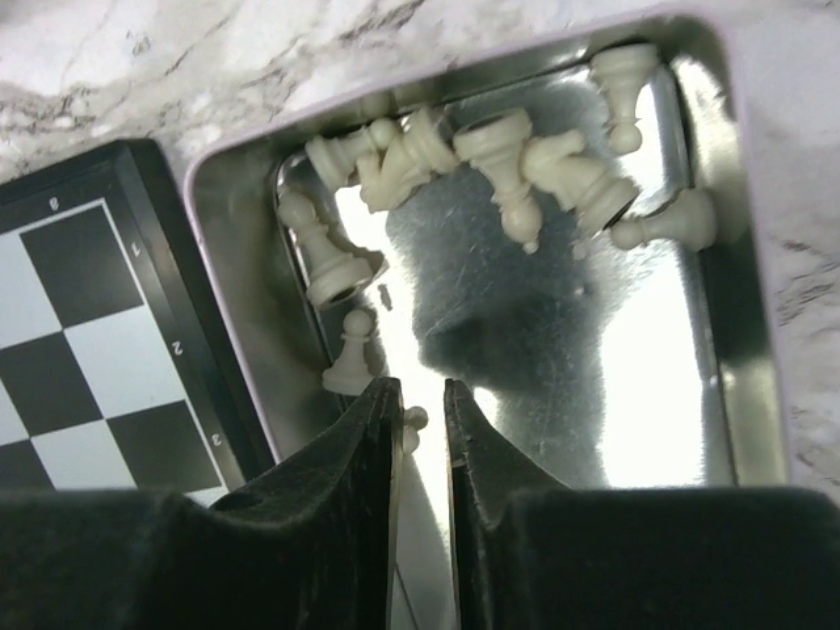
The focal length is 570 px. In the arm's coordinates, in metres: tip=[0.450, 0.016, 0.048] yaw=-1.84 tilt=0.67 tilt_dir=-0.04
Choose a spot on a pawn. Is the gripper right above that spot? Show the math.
Pawn: at (347, 377)
Spot straight below the gripper: (440, 359)
Gap right in the image ≈ -0.025 m
Gap up in the image ≈ -0.003 m
Image right, in the arm's axes = (cos(yaw), sin(yaw)) = (cos(-1.84), sin(-1.84)) = (-0.266, -0.964)
Image up, in the arm's axes = (-sin(yaw), cos(yaw)) = (0.964, -0.266)
Move = gap right × image right + gap up × image up = -0.025 × (-0.266, -0.964) + (-0.003) × (0.964, -0.266) = (0.004, 0.025) m
Goal = tip + move = (0.450, 0.016) + (0.004, 0.025) = (0.454, 0.041) m
Length of the move = √(0.004² + 0.025²) = 0.025 m
Lined up (within 0.02 m)? 0.025 ≥ 0.02, so no
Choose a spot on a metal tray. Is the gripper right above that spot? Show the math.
Metal tray: at (603, 341)
Spot straight below the gripper: (440, 359)
Gap right in the image ≈ 0.048 m
Gap up in the image ≈ 0.007 m
Image right, in the arm's axes = (cos(yaw), sin(yaw)) = (cos(-1.84), sin(-1.84)) = (-0.266, -0.964)
Image up, in the arm's axes = (-sin(yaw), cos(yaw)) = (0.964, -0.266)
Move = gap right × image right + gap up × image up = 0.048 × (-0.266, -0.964) + 0.007 × (0.964, -0.266) = (-0.006, -0.048) m
Goal = tip + move = (0.450, 0.016) + (-0.006, -0.048) = (0.444, -0.032) m
Length of the move = √((-0.006)² + (-0.048)²) = 0.048 m
Lined up (within 0.02 m)? 0.048 ≥ 0.02, so no
